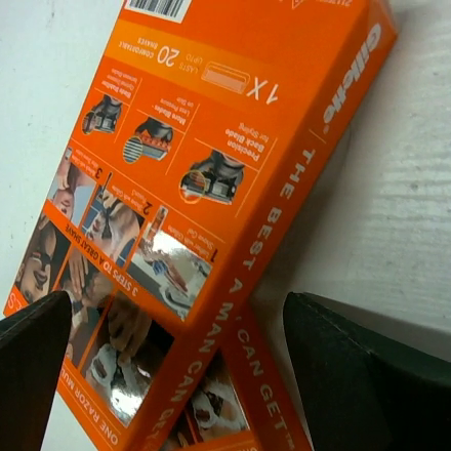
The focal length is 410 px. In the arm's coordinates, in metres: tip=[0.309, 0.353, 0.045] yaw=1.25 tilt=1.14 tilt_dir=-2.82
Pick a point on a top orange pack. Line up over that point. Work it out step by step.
Top orange pack: pixel (201, 205)
Going straight down, the gripper lands at: (170, 295)
Error right in the picture ≈ 0.022 m
Error up in the picture ≈ 0.033 m
Picture right, in the arm's axes = (cos(yaw), sin(yaw)) = (cos(1.25), sin(1.25)) = (0.315, 0.949)
Picture up, in the arm's axes = (-sin(yaw), cos(yaw)) = (-0.949, 0.315)
Move = error right × picture right + error up × picture up = 0.022 × (0.315, 0.949) + 0.033 × (-0.949, 0.315) = (-0.024, 0.031) m
New position = tip + move = (0.309, 0.353) + (-0.024, 0.031) = (0.285, 0.384) m
Distance to move = √((-0.024)² + 0.031²) = 0.039 m
Lined up to begin with (within 0.02 m)? 0.039 ≥ 0.02, so no
